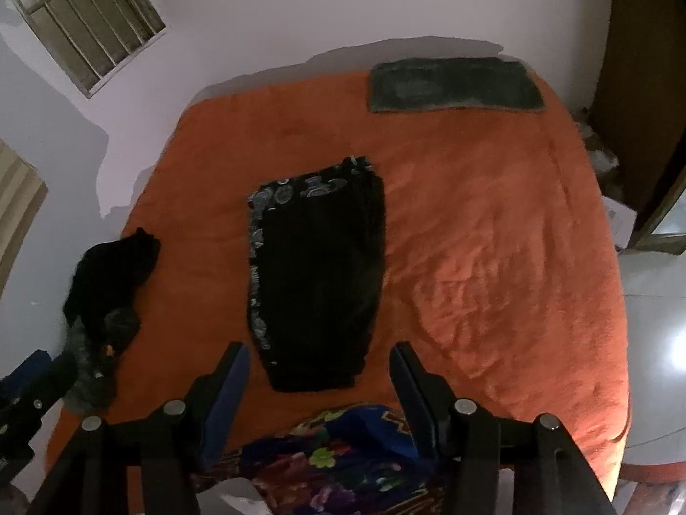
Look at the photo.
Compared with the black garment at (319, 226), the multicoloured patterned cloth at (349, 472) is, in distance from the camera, closer.
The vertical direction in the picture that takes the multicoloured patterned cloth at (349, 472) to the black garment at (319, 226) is up.
